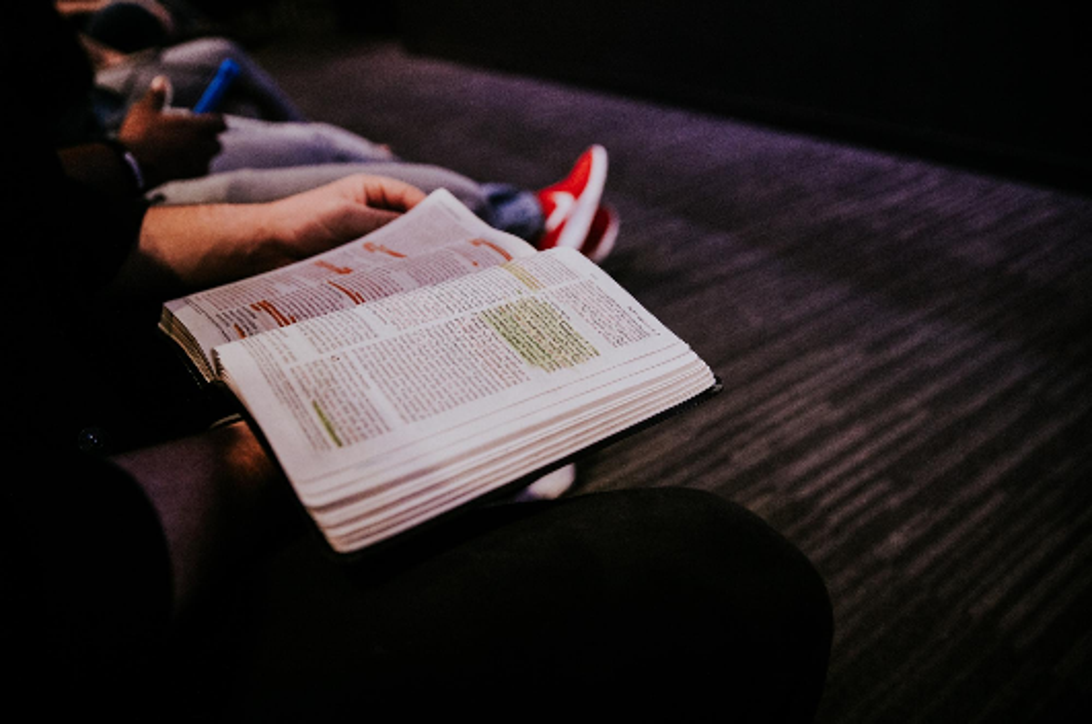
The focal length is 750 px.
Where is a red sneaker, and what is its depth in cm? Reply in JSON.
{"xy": [574, 200], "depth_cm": 88.4}
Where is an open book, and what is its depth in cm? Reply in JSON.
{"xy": [432, 365], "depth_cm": 39.6}
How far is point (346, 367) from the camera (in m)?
0.390
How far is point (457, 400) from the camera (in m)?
0.377
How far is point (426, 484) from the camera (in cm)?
34.6
